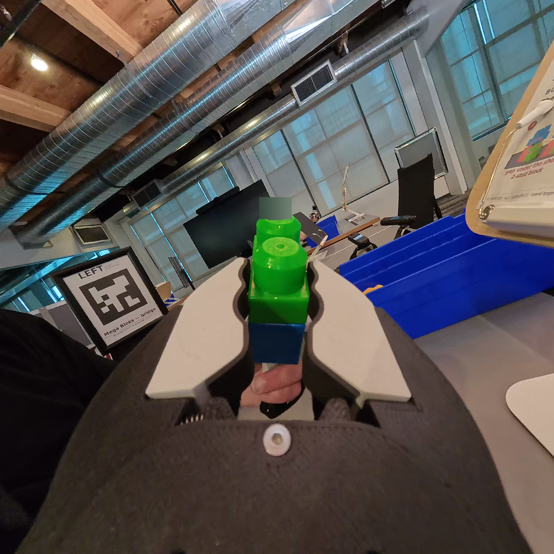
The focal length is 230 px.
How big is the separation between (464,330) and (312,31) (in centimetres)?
369.5

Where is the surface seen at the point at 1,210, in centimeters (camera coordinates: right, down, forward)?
(-366.3, -88.1, 309.1)

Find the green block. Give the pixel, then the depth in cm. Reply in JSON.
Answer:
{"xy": [278, 287], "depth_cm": 11.5}

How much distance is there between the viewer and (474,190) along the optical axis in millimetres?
230

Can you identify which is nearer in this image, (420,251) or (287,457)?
(287,457)

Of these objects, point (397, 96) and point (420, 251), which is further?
point (397, 96)

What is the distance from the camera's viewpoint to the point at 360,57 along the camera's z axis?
3690 mm

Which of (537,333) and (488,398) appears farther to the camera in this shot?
(537,333)

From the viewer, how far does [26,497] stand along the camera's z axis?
22.5cm

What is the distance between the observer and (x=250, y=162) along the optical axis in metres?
4.919

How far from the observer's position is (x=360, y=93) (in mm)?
4469

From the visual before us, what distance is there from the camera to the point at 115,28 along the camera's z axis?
2201 millimetres

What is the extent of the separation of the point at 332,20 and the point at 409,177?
2747mm

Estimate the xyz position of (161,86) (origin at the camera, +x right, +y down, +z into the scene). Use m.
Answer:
(-1.207, -1.992, 2.433)

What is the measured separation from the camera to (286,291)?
0.117 m

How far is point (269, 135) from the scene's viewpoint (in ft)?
15.687

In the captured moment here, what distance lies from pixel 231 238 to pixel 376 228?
118.92 inches

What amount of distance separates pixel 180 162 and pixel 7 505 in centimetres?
552.9
